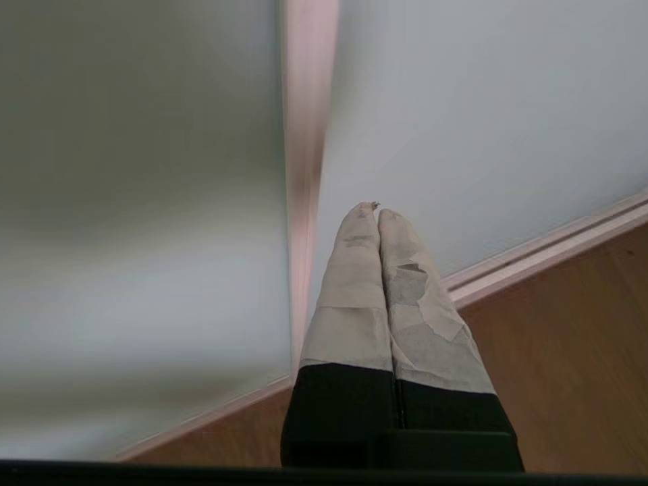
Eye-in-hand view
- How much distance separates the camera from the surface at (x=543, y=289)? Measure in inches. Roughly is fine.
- Roughly 35 in from the viewpoint.
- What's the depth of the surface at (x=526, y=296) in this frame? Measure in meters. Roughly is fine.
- Approximately 0.87 m.
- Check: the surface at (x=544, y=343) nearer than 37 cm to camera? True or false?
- False.
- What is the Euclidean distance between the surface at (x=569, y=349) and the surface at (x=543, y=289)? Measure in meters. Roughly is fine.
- ~0.13 m
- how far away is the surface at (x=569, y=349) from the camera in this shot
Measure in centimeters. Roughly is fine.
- The depth is 84 cm.
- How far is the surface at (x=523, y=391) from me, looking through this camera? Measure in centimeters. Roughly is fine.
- That's 79 cm.
